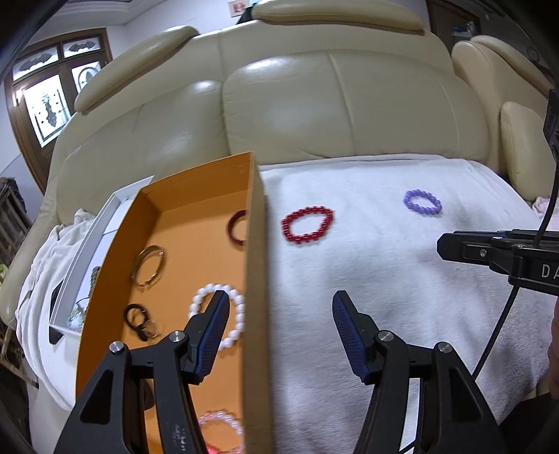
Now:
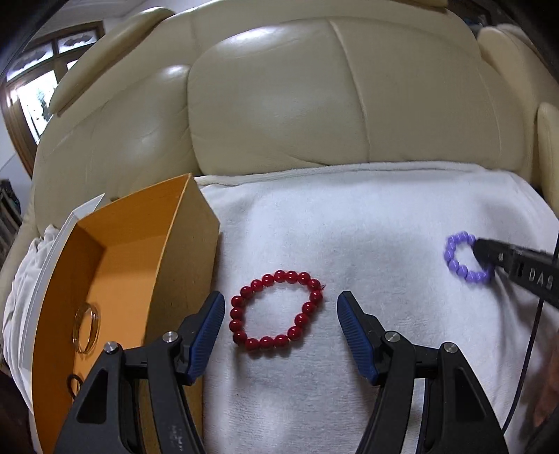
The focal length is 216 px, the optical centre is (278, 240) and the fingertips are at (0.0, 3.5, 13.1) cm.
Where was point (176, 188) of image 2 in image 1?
[240, 160]
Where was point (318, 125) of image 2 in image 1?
[321, 131]
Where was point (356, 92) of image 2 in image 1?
[346, 107]
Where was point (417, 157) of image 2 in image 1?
[390, 151]
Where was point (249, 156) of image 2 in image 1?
[274, 151]
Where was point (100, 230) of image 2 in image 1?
[162, 195]
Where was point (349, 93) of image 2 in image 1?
[341, 108]
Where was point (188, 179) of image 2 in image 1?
[252, 153]
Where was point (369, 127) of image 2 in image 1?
[355, 132]
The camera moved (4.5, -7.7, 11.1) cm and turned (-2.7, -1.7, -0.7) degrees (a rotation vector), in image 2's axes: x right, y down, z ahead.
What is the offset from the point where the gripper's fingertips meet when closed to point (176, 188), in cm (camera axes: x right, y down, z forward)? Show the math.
Same point in image 1: (240, 160)
Lens distortion: too large to triangulate
Depth ≈ 16.1 cm
Right of the camera ≈ -8.5 cm
Down from the camera ≈ -4.3 cm
Offset = (right, down, depth) − fingertips = (-8.5, -4.3, 16.1) − (0.0, 3.5, 13.1) = (-8.5, -7.8, 3.0) cm
Is that point where the fingertips would close? no
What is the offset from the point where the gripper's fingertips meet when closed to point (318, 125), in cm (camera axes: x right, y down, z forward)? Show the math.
Same point in image 1: (321, 131)
Lens distortion: too large to triangulate
Depth ≈ 22.8 cm
Right of the camera ≈ 4.7 cm
Down from the camera ≈ -13.7 cm
Offset = (right, down, depth) − fingertips = (4.7, -13.7, 22.8) − (0.0, 3.5, 13.1) = (4.7, -17.2, 9.7) cm
Is that point where the fingertips would close? no
